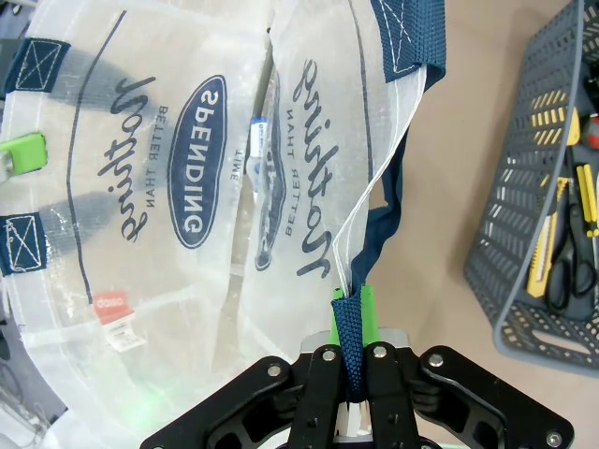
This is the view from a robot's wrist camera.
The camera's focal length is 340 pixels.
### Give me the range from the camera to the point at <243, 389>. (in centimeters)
9.0 cm.

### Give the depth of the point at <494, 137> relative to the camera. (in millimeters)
293 mm.

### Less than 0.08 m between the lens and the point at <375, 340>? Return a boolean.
False

